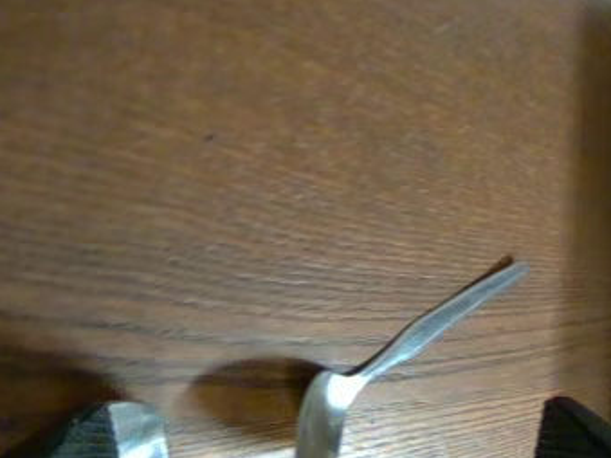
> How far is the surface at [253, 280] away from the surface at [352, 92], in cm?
Roughly 6 centimeters
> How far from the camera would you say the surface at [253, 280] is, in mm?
Roughly 152 millimeters
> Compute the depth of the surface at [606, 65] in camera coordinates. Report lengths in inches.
Roughly 11 inches
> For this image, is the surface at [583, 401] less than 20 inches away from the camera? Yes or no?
Yes
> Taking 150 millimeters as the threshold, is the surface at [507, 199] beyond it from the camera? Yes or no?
Yes
